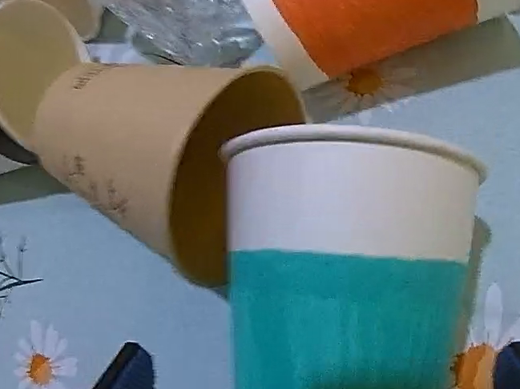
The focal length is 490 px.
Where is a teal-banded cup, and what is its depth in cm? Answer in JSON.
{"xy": [349, 227], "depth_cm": 10.5}
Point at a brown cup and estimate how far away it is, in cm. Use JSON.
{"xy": [131, 137], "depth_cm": 13.1}
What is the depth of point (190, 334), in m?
0.177
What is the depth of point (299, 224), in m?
0.108
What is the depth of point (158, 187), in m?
0.123
